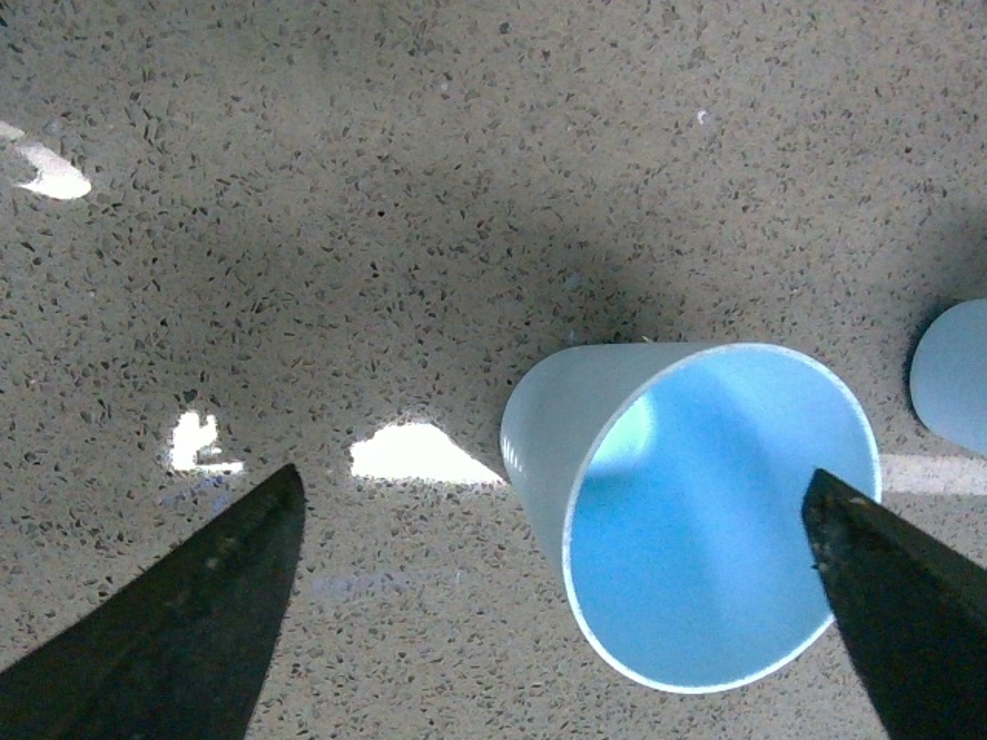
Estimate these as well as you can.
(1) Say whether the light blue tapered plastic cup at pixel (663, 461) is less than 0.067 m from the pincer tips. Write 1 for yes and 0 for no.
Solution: 0
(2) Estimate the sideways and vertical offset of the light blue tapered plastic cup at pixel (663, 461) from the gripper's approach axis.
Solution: 0.044 m right, 0.054 m down
